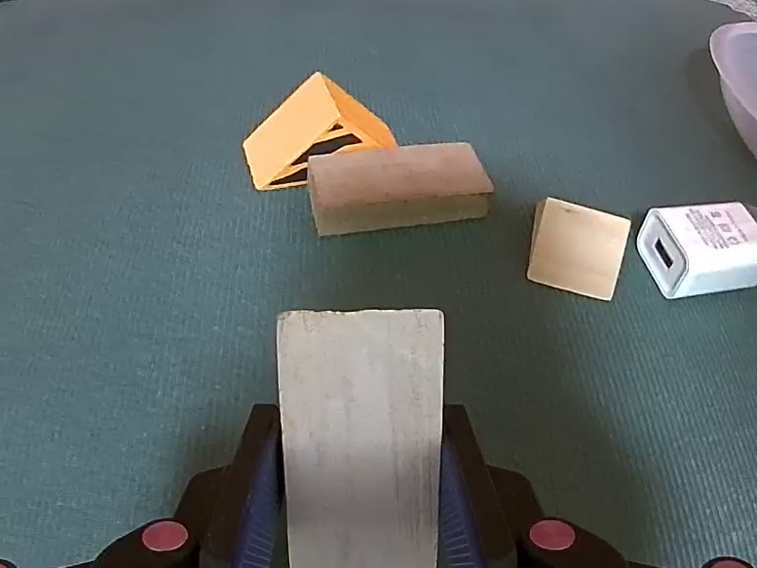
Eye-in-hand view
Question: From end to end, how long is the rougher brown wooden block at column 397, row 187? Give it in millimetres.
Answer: Approximately 61 millimetres.

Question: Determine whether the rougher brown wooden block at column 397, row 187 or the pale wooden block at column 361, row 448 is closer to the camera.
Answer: The pale wooden block.

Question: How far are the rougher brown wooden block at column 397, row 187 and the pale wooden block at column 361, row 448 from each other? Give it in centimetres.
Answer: Approximately 10.7 centimetres.

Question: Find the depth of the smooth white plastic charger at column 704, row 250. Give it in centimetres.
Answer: Approximately 17.3 centimetres.

